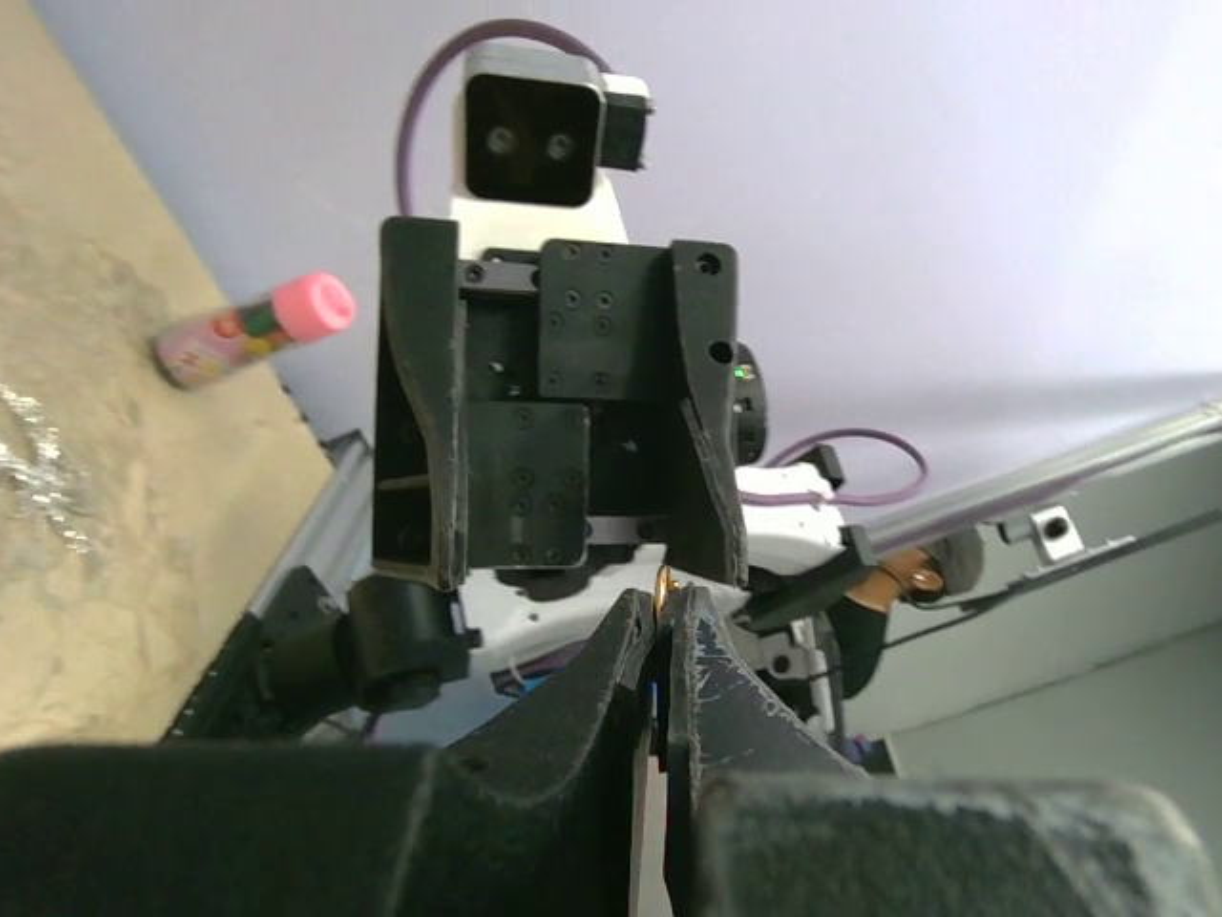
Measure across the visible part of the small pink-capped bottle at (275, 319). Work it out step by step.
Physical span ≈ 13.6 cm
Endpoints: (159, 366), (348, 291)
Span in pixels = √((348 − 159)² + (366 − 291)²) = 203 px
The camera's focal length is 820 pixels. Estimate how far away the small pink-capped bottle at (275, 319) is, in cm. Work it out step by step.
Depth = focal length × physical span / span in pixels = 820 × 13.6 / 203 = 54.9 cm
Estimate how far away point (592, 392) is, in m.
0.249
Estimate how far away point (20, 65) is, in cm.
52.7
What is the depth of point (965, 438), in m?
0.853
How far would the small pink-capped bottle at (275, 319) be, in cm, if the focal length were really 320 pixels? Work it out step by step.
Depth = focal length × physical span / span in pixels = 320 × 13.6 / 203 = 21.4 cm
